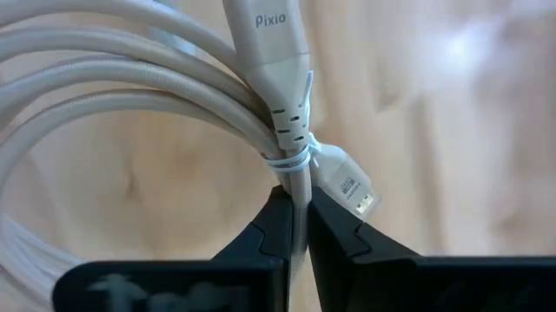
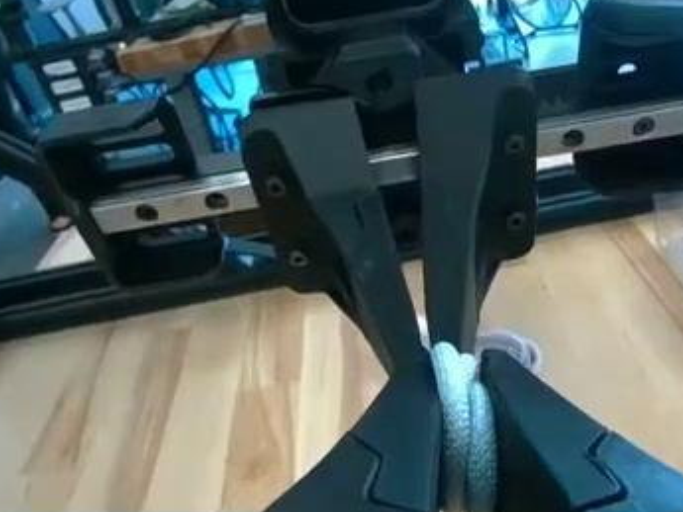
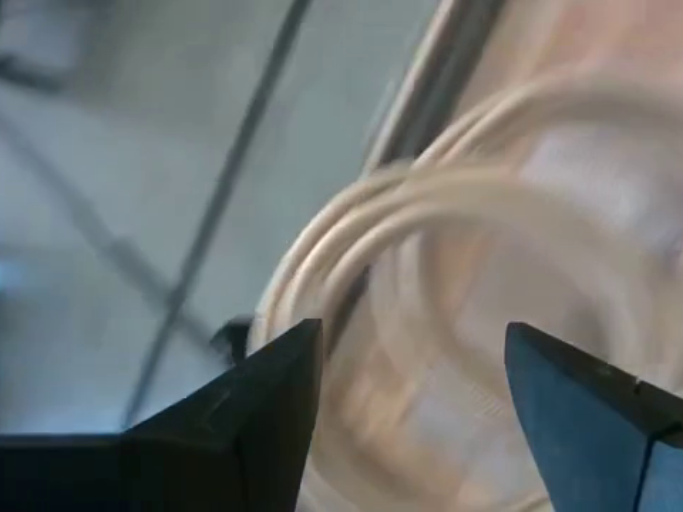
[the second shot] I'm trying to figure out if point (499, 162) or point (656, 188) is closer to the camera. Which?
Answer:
point (499, 162)
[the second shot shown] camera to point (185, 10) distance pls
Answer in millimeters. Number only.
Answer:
1548
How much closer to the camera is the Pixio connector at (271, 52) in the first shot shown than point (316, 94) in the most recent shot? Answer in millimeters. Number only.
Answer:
1337
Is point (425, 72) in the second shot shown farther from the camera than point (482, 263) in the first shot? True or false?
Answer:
true
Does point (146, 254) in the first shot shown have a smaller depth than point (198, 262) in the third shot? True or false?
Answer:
true
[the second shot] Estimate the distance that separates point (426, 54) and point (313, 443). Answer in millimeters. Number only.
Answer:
260
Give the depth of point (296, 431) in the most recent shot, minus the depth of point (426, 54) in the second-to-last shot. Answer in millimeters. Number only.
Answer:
-87
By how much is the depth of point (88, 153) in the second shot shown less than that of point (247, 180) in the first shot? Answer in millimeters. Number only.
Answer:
29
